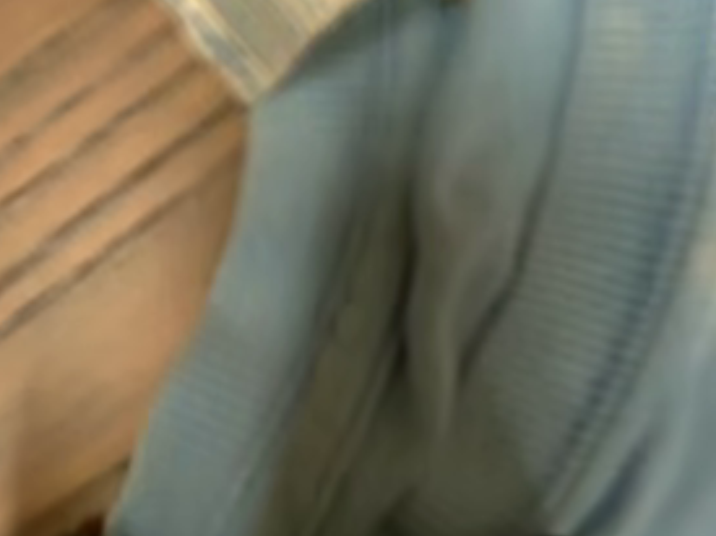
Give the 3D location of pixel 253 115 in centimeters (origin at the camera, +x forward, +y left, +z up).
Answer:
(9.2, 1.2, 1.7)

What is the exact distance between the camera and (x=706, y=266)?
9.7 centimetres

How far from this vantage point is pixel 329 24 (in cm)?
9.0

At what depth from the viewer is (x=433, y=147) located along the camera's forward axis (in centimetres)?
9.4

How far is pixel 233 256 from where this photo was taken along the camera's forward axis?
9.4cm

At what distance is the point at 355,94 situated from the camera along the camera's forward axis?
0.09m

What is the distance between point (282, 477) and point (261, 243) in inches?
1.03

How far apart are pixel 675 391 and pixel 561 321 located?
0.61 inches

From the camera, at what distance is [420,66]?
0.307 ft

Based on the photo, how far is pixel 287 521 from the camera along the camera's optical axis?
9.4 centimetres

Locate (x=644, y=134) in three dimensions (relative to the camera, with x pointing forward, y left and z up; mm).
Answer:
(96, -32, 15)

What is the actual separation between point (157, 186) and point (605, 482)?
0.06 m

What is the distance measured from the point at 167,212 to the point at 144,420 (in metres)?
0.02

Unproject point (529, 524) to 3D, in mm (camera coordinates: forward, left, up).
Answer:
(96, -19, -29)

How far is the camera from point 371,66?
0.303 ft

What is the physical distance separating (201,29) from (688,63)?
0.05 metres

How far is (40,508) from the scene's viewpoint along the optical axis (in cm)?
9.5

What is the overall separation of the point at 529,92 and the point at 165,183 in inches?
1.66
